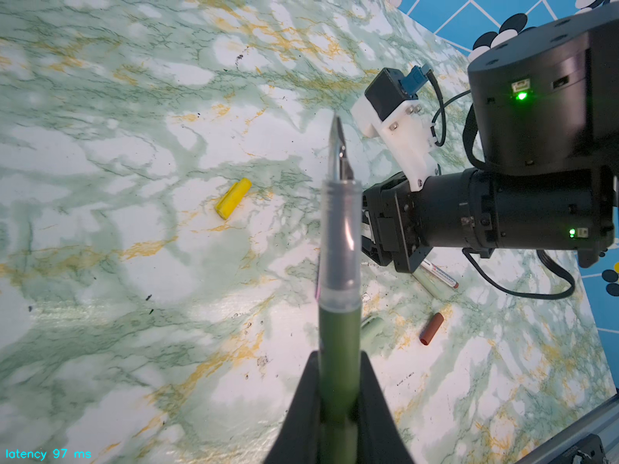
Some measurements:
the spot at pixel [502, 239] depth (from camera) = 6.4 inches
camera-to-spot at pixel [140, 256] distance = 8.3 inches
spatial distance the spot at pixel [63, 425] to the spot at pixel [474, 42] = 33.4 inches
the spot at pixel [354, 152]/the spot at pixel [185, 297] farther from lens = The spot at pixel [354, 152]
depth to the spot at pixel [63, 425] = 7.0 inches
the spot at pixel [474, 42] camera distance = 22.2 inches
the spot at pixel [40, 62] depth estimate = 8.4 inches
